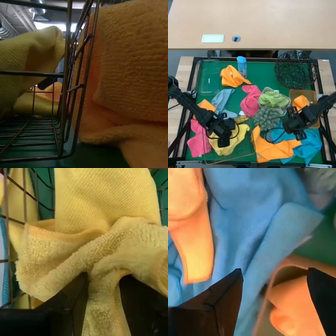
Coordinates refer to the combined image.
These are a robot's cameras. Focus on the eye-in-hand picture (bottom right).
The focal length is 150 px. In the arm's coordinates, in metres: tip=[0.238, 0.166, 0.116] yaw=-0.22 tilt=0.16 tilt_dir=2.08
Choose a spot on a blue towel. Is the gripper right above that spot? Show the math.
Blue towel: at (246, 219)
Going straight down, the gripper lands at: (275, 255)
Gap right in the image: about -0.035 m
Gap up in the image: about 0.038 m
Image right, in the arm's axes = (cos(yaw), sin(yaw)) = (cos(-0.22), sin(-0.22)) = (0.976, -0.218)
Image up, in the arm's axes = (-sin(yaw), cos(yaw)) = (0.218, 0.976)
Move = gap right * image right + gap up * image up = -0.035 * (0.976, -0.218) + 0.038 * (0.218, 0.976) = (-0.026, 0.045) m
Goal = tip + move = (0.238, 0.166) + (-0.026, 0.045) = (0.212, 0.211) m
Distance to move = sqrt((-0.026)^2 + 0.045^2) = 0.052 m
Lined up (within 0.02 m)? 0.052 >= 0.02, so no
